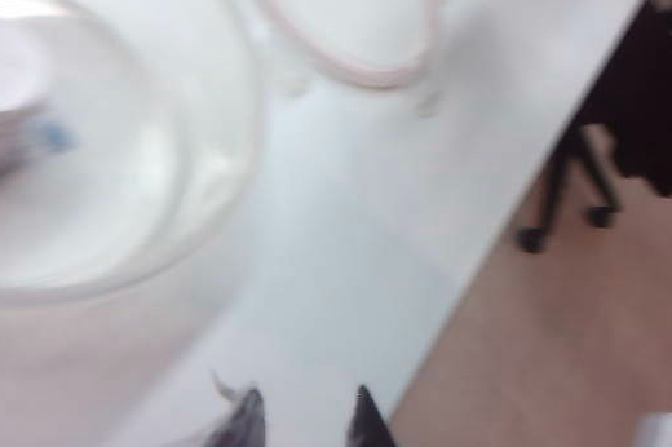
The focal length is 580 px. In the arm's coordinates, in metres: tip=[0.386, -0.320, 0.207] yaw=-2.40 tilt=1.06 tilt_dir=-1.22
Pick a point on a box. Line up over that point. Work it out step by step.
Box: pixel (138, 238)
Where the gripper would land: (85, 424)
Offset right in the image ≈ 0.005 m
Offset up in the image ≈ 0.072 m
Image right, in the arm's axes = (cos(yaw), sin(yaw)) = (cos(-2.40), sin(-2.40)) = (-0.737, -0.675)
Image up, in the arm's axes = (-sin(yaw), cos(yaw)) = (0.675, -0.737)
Move = offset right · image right + offset up · image up = 0.005 · (-0.737, -0.675) + 0.072 · (0.675, -0.737) = (0.045, -0.056) m
Goal = tip + move = (0.386, -0.320) + (0.045, -0.056) = (0.431, -0.376) m
Distance to move = √(0.045² + (-0.056)²) = 0.072 m
Lined up to begin with (within 0.02 m)? 0.072 ≥ 0.02, so no
